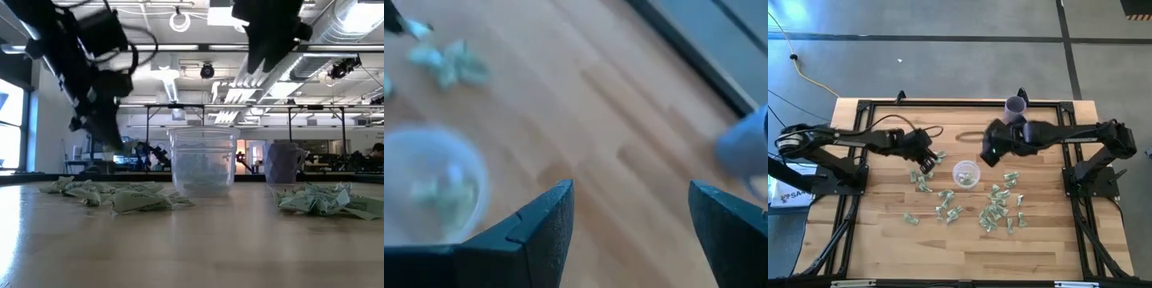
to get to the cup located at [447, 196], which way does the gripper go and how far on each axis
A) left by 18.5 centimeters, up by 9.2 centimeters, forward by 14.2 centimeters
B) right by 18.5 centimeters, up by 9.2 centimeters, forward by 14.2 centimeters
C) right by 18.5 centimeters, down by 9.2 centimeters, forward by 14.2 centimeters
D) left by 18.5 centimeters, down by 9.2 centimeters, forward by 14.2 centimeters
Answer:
D
